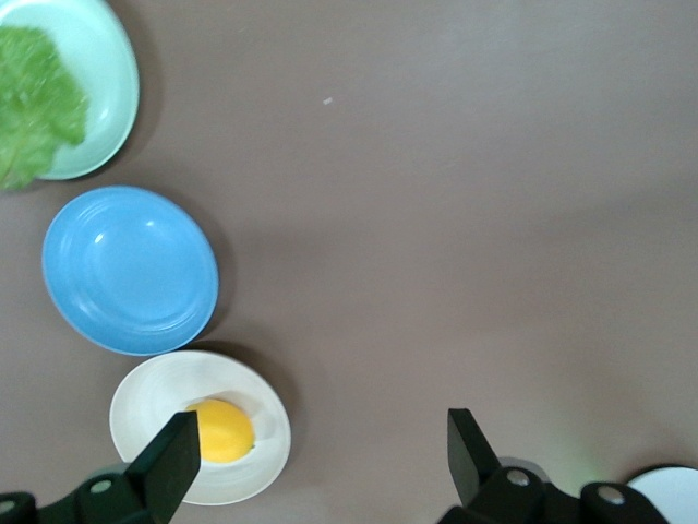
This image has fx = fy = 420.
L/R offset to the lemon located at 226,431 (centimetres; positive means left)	+13.0
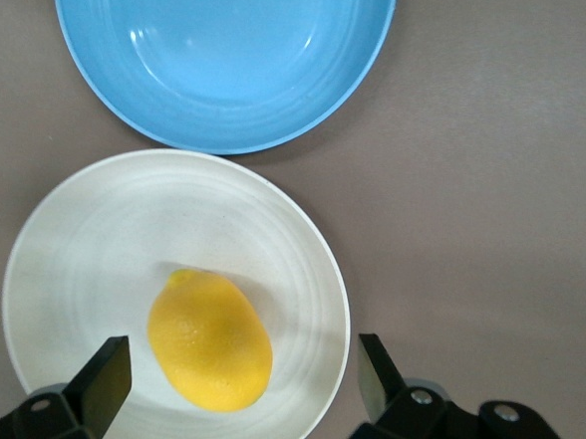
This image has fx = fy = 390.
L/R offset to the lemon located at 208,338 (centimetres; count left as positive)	+2.2
